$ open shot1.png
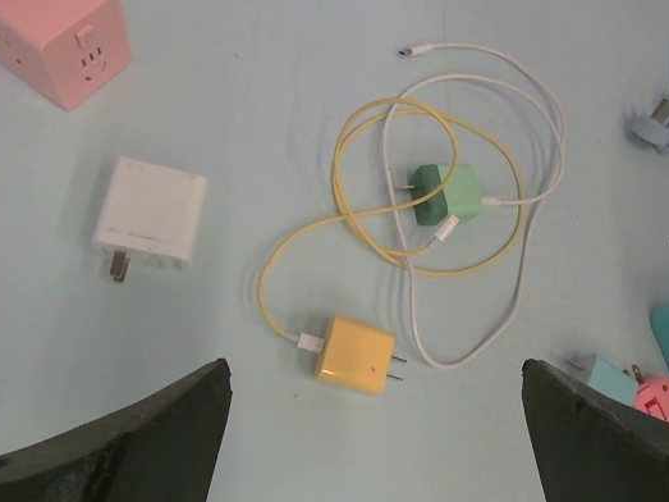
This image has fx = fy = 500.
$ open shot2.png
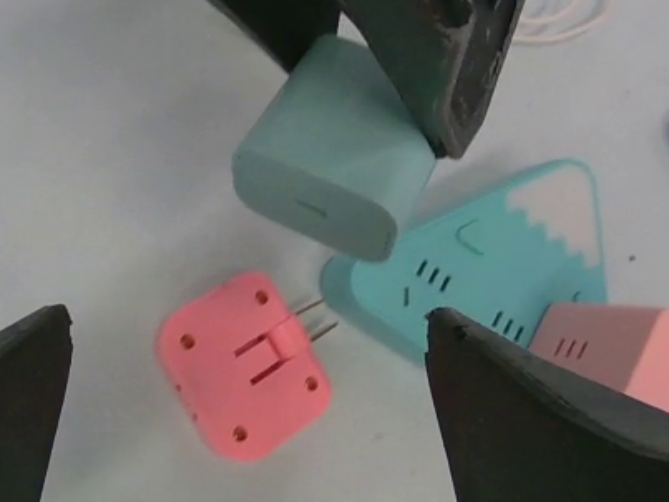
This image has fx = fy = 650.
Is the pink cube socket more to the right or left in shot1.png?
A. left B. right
A. left
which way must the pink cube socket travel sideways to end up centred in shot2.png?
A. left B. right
A. left
